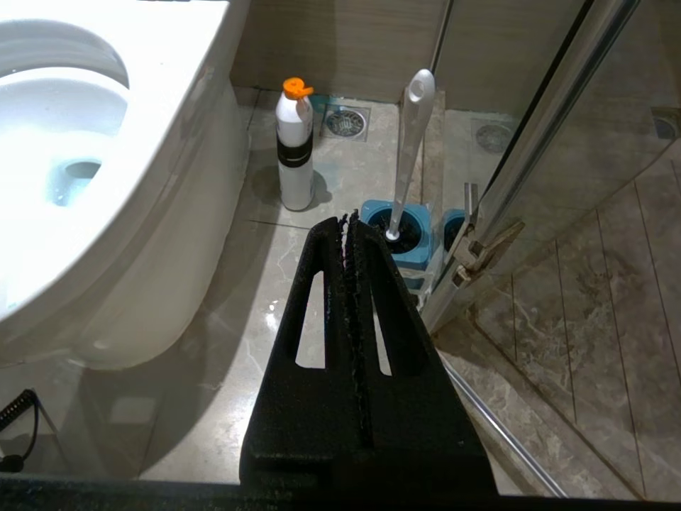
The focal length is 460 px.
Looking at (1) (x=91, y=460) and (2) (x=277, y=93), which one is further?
(2) (x=277, y=93)

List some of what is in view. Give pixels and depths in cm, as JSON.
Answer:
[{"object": "brush", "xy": [409, 149], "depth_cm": 49.0}, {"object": "white cleaner bottle", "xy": [296, 152], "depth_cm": 73.8}]

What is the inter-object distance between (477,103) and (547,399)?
605 millimetres

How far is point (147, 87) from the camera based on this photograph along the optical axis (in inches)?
17.71

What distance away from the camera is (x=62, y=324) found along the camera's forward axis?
393mm

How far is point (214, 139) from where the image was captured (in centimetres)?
70.7

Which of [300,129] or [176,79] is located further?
[300,129]

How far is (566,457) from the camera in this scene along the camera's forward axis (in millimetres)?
651

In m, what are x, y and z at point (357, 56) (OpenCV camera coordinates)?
(0.032, -0.413, 0.951)

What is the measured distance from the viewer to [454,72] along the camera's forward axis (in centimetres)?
92.5

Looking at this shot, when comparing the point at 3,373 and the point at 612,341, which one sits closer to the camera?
the point at 3,373

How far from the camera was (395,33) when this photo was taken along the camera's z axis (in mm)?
895

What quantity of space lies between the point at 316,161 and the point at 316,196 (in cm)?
9.0

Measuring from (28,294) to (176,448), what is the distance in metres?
0.422

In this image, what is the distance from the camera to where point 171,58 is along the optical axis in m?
0.472

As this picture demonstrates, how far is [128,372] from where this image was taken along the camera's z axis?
707 millimetres

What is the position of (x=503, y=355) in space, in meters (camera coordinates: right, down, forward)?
(0.255, 0.159, 0.745)

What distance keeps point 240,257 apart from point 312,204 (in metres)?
0.177
